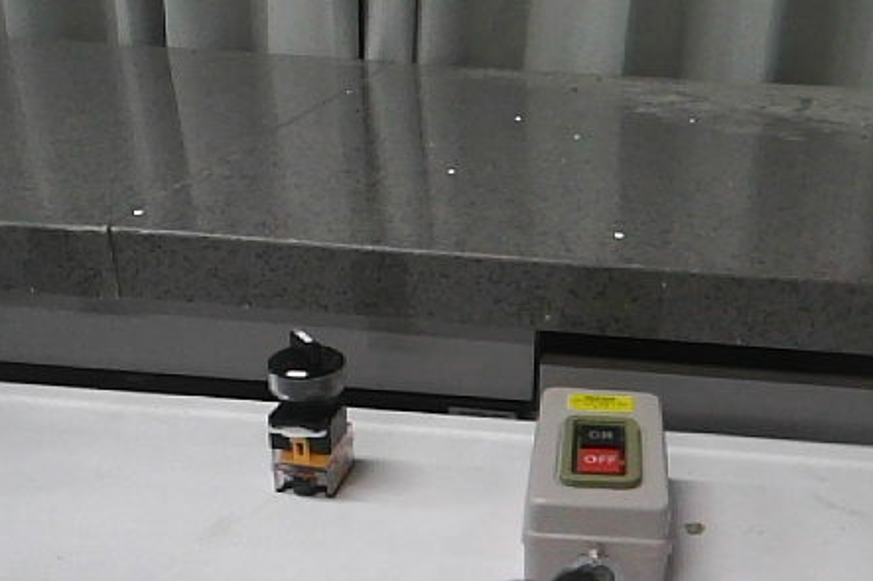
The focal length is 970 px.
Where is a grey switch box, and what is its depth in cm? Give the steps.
Position in the image: (596, 513)
Edges: (526, 491), (674, 501)
Span in the image = √((674 − 526)² + (501 − 491)²) = 148 px
True span ≈ 5.8 cm
Depth = focal length × true span ÷ span in the image = 970 × 5.8 ÷ 148 = 38.0 cm
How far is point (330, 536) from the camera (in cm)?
43.3
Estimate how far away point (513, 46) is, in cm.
111.5
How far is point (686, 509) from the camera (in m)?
0.465
